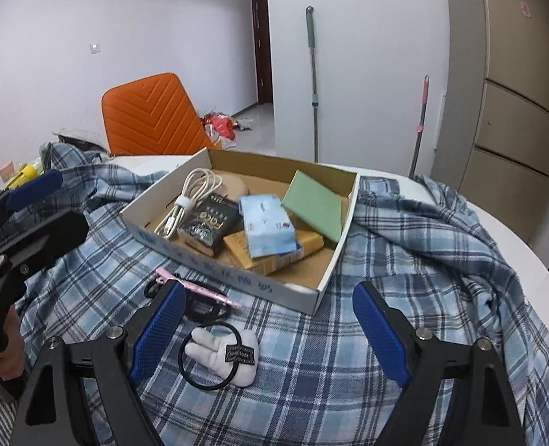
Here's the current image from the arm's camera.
[request] Which of the two, the pink clip at (199, 289) or the plaid shirt at (307, 387), is further from the camera?
[A] the pink clip
[B] the plaid shirt
[reply] A
[request] Is point (329, 379) less than 0.3 m out from the lens?
[A] No
[B] Yes
[reply] B
[request] Need the closer of the white plush charm at (221, 354) and the green card at (313, 204) to the camera.
[A] the white plush charm
[B] the green card
[reply] A
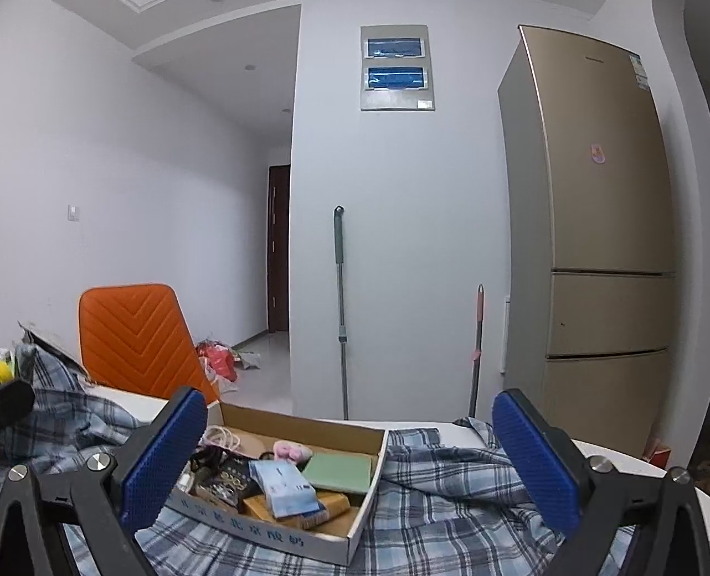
[request] Which of the two, point (459, 530) or point (562, 333), is further from the camera?
[A] point (562, 333)
[B] point (459, 530)
[reply] A
[request] Is point (148, 172) less than 2.7 m out from the lens?
[A] Yes
[B] No
[reply] A
[request] Need the closer of point (525, 335) and point (558, 290) to the camera.
[A] point (525, 335)
[B] point (558, 290)
[reply] B
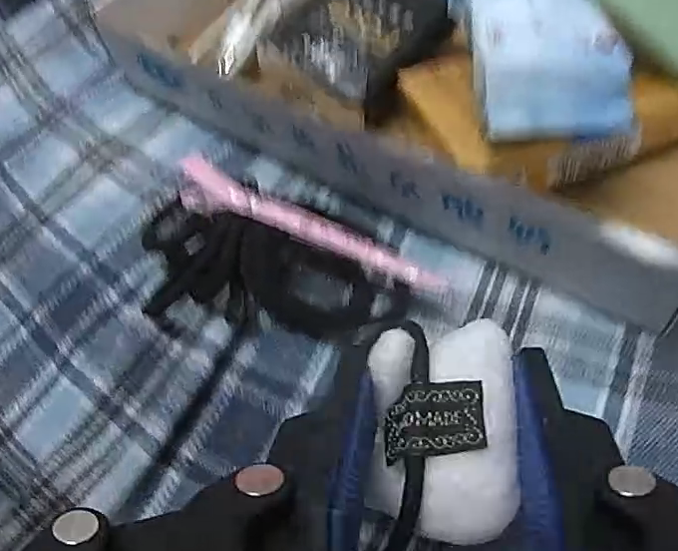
[request] Which of the two, point (251, 376) or point (307, 83), is further from the camera?
[A] point (307, 83)
[B] point (251, 376)
[reply] A
[request] Is point (151, 206) less than 0.5 m out from the lens?
[A] No
[B] Yes
[reply] B
[request] Need the closer of point (365, 302) and point (323, 51) to the camera.
[A] point (323, 51)
[B] point (365, 302)
[reply] B
